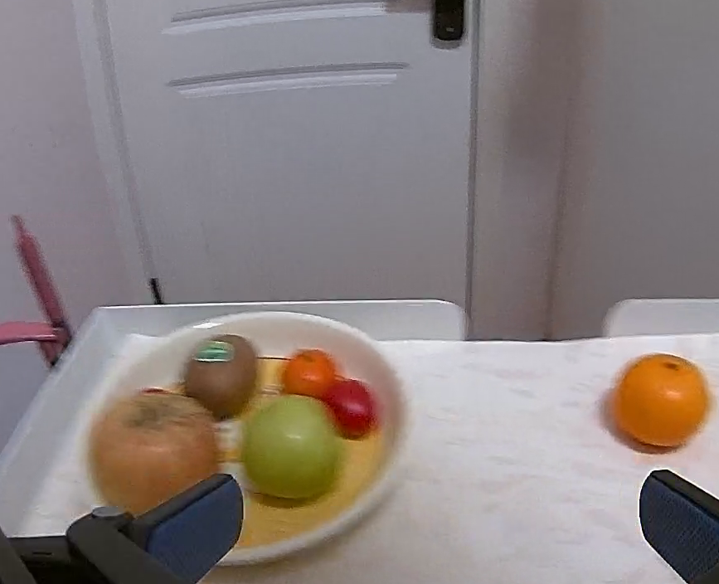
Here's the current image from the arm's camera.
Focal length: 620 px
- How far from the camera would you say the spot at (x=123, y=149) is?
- 4.1 feet.
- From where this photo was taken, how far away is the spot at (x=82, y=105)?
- 3.8 feet.
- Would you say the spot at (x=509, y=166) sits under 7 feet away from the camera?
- Yes.
